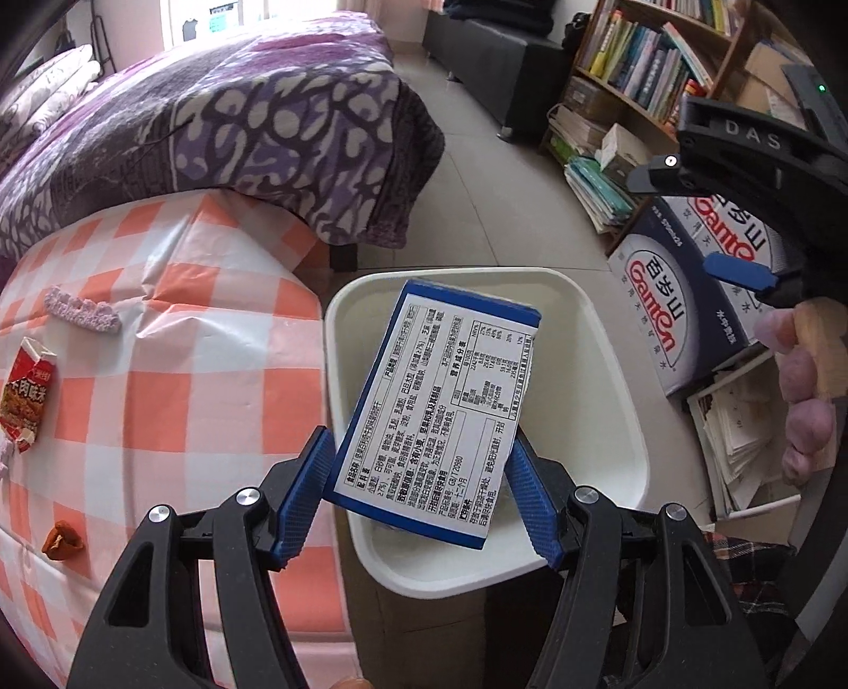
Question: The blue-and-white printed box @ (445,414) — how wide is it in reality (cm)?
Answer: 5.6

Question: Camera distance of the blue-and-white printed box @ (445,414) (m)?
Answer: 0.110

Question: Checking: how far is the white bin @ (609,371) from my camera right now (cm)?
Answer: 24.4

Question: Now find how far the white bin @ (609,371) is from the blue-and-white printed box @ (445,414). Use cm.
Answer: 20.4

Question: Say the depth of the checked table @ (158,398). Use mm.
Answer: 177

